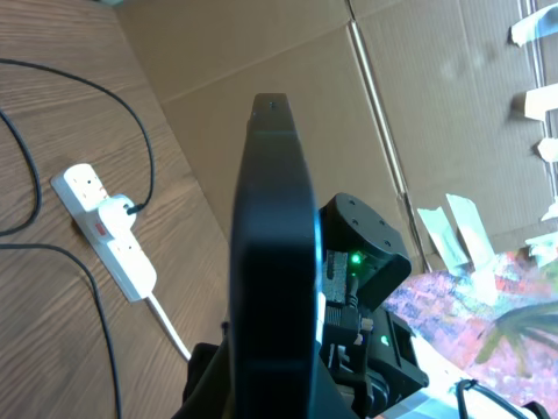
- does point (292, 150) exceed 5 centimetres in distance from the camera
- Yes.
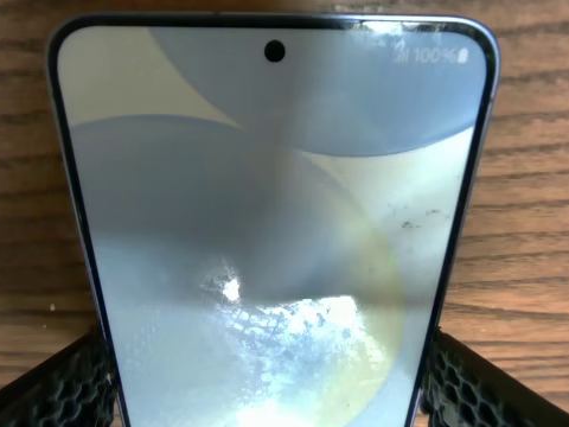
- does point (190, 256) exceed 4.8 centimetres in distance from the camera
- Yes.
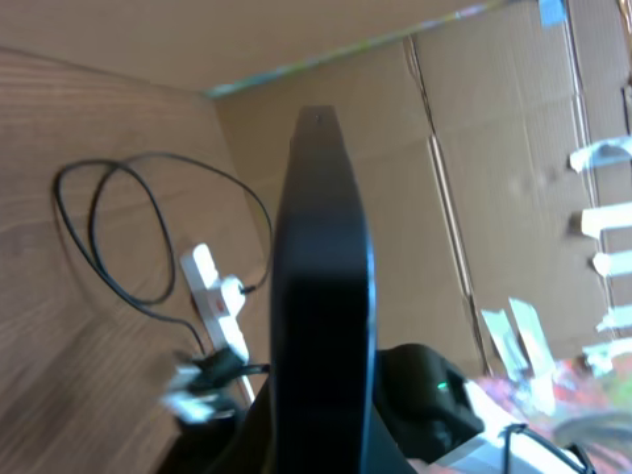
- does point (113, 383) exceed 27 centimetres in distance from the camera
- Yes.
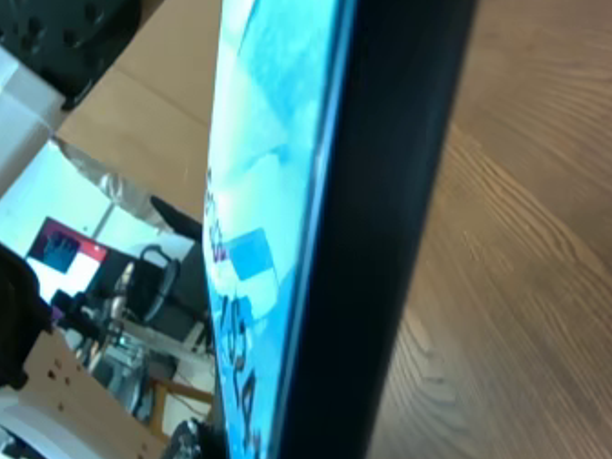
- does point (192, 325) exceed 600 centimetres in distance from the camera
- No.
